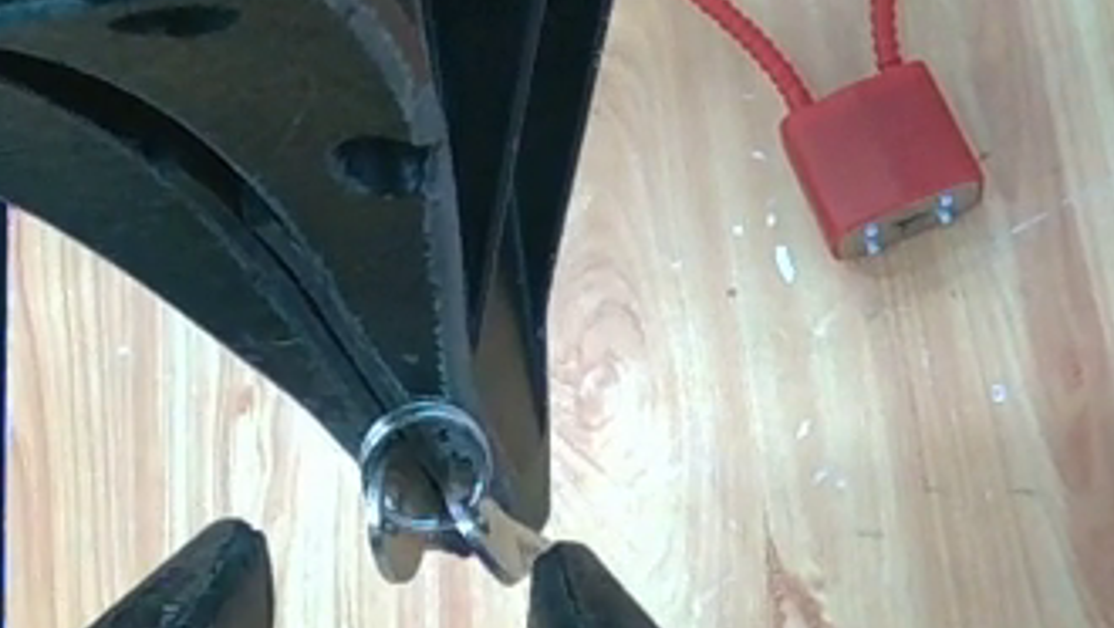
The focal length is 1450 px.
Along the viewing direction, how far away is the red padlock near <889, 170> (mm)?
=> 300 mm
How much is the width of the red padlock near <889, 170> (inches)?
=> 1.3 in
